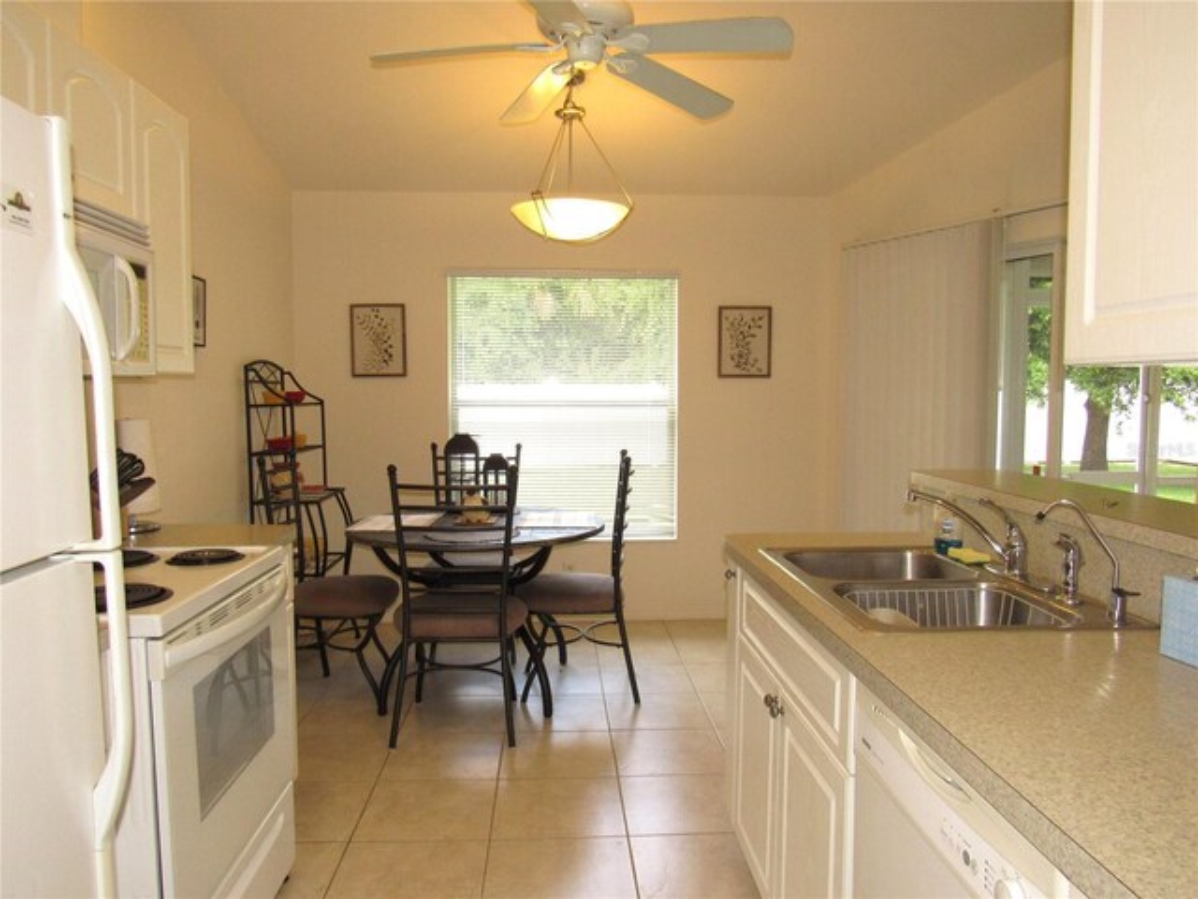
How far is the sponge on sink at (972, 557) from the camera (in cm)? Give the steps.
Opposite edges: (949, 549), (989, 563)
Actual size ≈ 10.7 cm
Apparent size = √((989 - 949)² + (563 - 549)²) = 42 px
Focal length ≈ 780 px
Distance from the camera = focal length · actual size / apparent size = 780 · 10.7 / 42 = 198.7 cm
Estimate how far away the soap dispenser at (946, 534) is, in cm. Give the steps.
Opposite edges: (946, 517), (946, 555)
Actual size ≈ 10.3 cm
Apparent size = 555 - 517 = 38 px
Distance from the camera = focal length · actual size / apparent size = 780 · 10.3 / 38 = 211.4 cm
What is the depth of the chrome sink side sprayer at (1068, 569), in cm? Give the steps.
Opposite edges: (1067, 534), (1072, 605)
Actual size ≈ 14.9 cm
Apparent size = √((1072 - 1067)² + (605 - 534)²) = 71 px
Distance from the camera = focal length · actual size / apparent size = 780 · 14.9 / 71 = 163.7 cm
